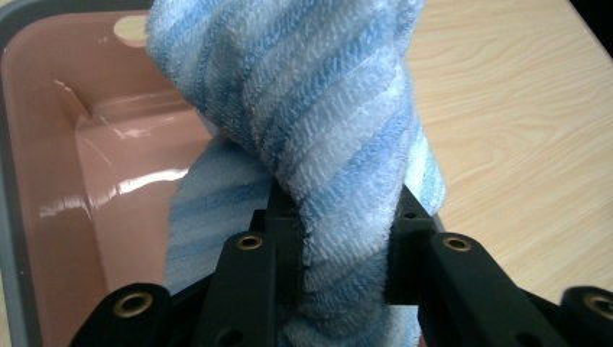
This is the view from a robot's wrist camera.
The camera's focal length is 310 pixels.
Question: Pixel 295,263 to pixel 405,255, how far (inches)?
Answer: 1.1 inches.

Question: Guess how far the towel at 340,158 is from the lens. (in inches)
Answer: 3.0 inches.

